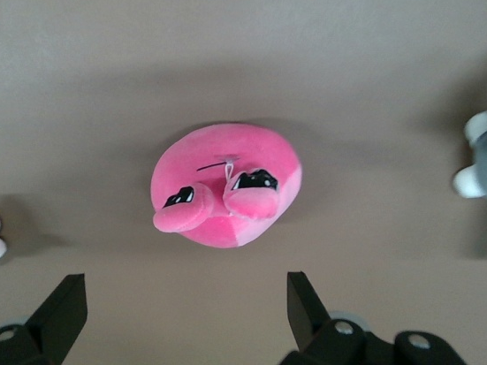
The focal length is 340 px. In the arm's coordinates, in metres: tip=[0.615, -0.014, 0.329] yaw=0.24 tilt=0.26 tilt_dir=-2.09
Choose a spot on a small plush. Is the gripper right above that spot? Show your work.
Small plush: at (226, 179)
Where the gripper would land: (234, 148)
Offset right in the image ≈ -0.004 m
Offset up in the image ≈ -0.023 m
Image right, in the arm's axes = (cos(yaw), sin(yaw)) = (cos(0.24), sin(0.24)) = (0.971, 0.238)
Image up, in the arm's axes = (-sin(yaw), cos(yaw)) = (-0.238, 0.971)
Move = offset right * image right + offset up * image up = -0.004 * (0.971, 0.238) + (-0.023) * (-0.238, 0.971) = (0.002, -0.023) m
Target = tip + move = (0.615, -0.014) + (0.002, -0.023) = (0.617, -0.037) m
Length of the move = sqrt(0.002^2 + (-0.023)^2) = 0.023 m
Lined up (within 0.02 m)? 0.023 >= 0.02, so no
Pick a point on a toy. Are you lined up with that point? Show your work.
Toy: at (471, 183)
Where the gripper would land: (234, 148)
Offset right in the image ≈ 0.294 m
Offset up in the image ≈ -0.060 m
Image right, in the arm's axes = (cos(yaw), sin(yaw)) = (cos(0.24), sin(0.24)) = (0.971, 0.238)
Image up, in the arm's axes = (-sin(yaw), cos(yaw)) = (-0.238, 0.971)
Move = offset right * image right + offset up * image up = 0.294 * (0.971, 0.238) + (-0.060) * (-0.238, 0.971) = (0.300, 0.012) m
Target = tip + move = (0.615, -0.014) + (0.300, 0.012) = (0.915, -0.002) m
Length of the move = sqrt(0.300^2 + 0.012^2) = 0.300 m
Lined up (within 0.02 m)? 0.300 >= 0.02, so no
